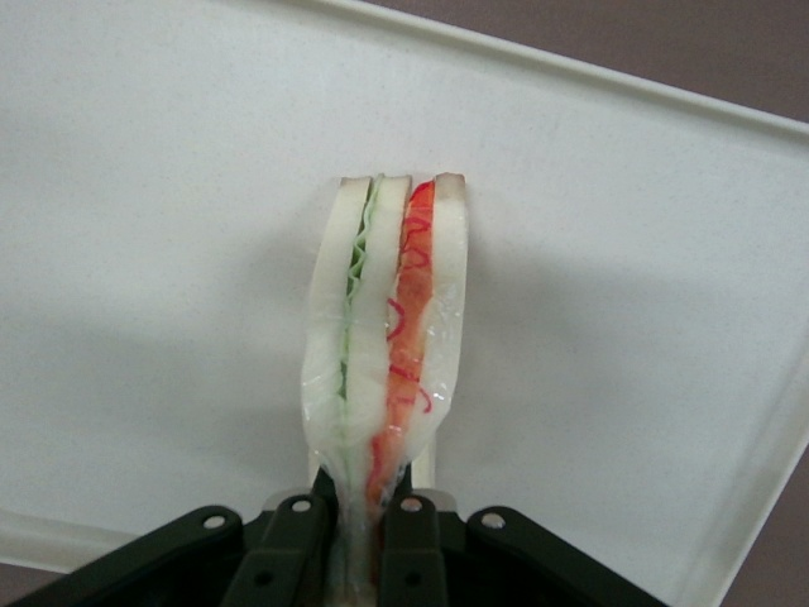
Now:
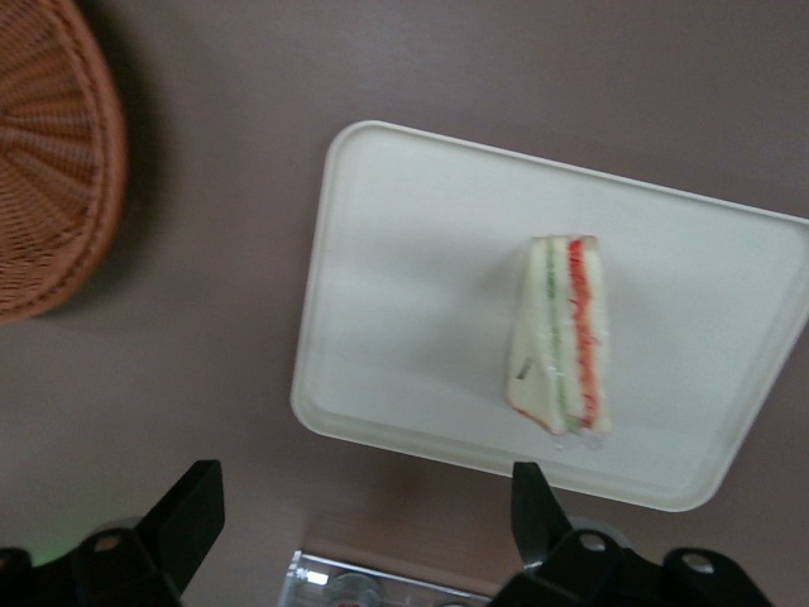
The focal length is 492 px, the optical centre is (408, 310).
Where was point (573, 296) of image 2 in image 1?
[396, 294]
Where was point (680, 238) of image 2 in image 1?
[633, 184]
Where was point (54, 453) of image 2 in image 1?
out of view
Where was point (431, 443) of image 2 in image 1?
hidden
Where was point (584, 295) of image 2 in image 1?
[421, 291]
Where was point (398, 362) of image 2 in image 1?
[121, 427]
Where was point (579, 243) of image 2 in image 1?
[431, 188]
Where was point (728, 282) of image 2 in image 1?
[723, 272]
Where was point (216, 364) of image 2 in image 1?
out of view
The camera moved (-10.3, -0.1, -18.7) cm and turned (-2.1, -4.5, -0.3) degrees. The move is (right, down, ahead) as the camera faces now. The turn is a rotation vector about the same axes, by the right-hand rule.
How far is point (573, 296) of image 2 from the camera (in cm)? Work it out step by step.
In image 1: (396, 294)
Lens distortion: small
With the camera's turn undone = (396, 294) rotated by (2.1, 4.5, 0.3) degrees = (435, 276)
Parallax in x = 435 - 573 = -138 px
Pixels from centre = 435 - 408 = 27 px
Depth = (focal length * move right - pixels from centre * move ahead) / parallax = (492 * (-10.3) - 27 * (-18.7)) / (-138) = (-5067.6 - (-504.9)) / (-138) = -4562.7 / (-138) = 33.1 cm
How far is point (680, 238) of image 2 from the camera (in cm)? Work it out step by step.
In image 1: (633, 184)
Lens distortion: small
With the camera's turn undone = (633, 184) rotated by (2.1, 4.5, 0.3) degrees = (685, 160)
Parallax in y = 160 - 238 = -78 px
Pixels from centre = 160 - 310 = -150 px
Depth = (focal length * move down - pixels from centre * move ahead) / parallax = (492 * (-0.1) - (-150) * (-18.7)) / (-78) = (-49.2 - 2805) / (-78) = -2854.2 / (-78) = 36.6 cm
